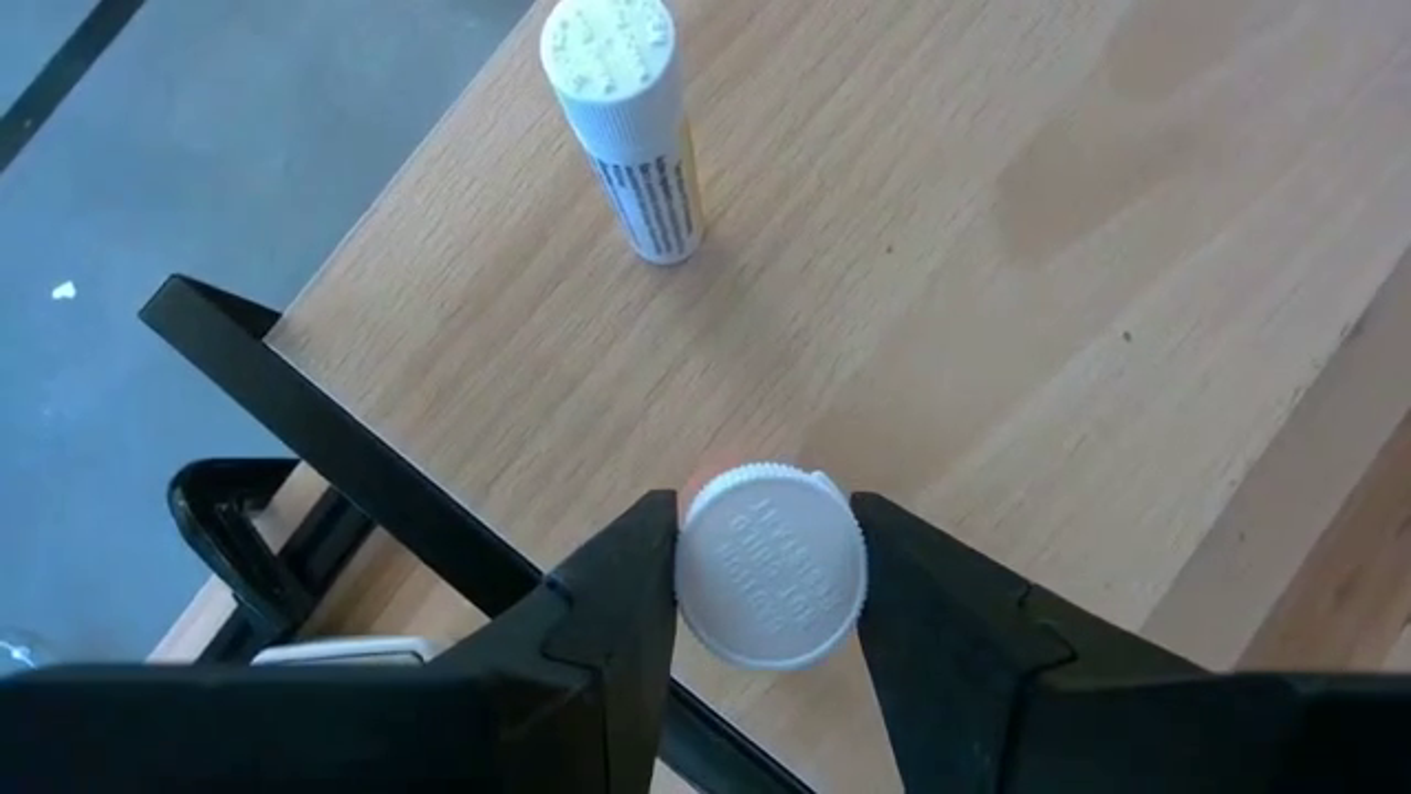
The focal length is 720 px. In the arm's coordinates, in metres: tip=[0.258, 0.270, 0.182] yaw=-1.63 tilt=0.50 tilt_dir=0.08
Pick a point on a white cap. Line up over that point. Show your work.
White cap: at (766, 567)
Where the gripper would land: (776, 527)
Gap right in the image ~ -0.002 m
Gap up in the image ~ -0.005 m
Image right, in the arm's axes = (cos(yaw), sin(yaw)) = (cos(-1.63), sin(-1.63)) = (-0.059, -0.998)
Image up, in the arm's axes = (-sin(yaw), cos(yaw)) = (0.998, -0.059)
Move = gap right * image right + gap up * image up = -0.002 * (-0.059, -0.998) + (-0.005) * (0.998, -0.059) = (-0.005, 0.002) m
New position = tip + move = (0.258, 0.270) + (-0.005, 0.002) = (0.253, 0.272) m
Distance to move = sqrt((-0.005)**2 + 0.002**2) = 0.005 m
Lined up already (within 0.02 m)? 0.005 < 0.02, so yes
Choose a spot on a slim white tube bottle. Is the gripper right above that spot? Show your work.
Slim white tube bottle: at (625, 122)
Where the gripper would land: (776, 527)
Gap right in the image ~ -0.020 m
Gap up in the image ~ 0.056 m
Image right, in the arm's axes = (cos(yaw), sin(yaw)) = (cos(-1.63), sin(-1.63)) = (-0.059, -0.998)
Image up, in the arm's axes = (-sin(yaw), cos(yaw)) = (0.998, -0.059)
Move = gap right * image right + gap up * image up = -0.020 * (-0.059, -0.998) + 0.056 * (0.998, -0.059) = (0.057, 0.017) m
New position = tip + move = (0.258, 0.270) + (0.057, 0.017) = (0.315, 0.287) m
Distance to move = sqrt(0.057**2 + 0.017**2) = 0.059 m
Lined up (within 0.02 m)? 0.059 >= 0.02, so no
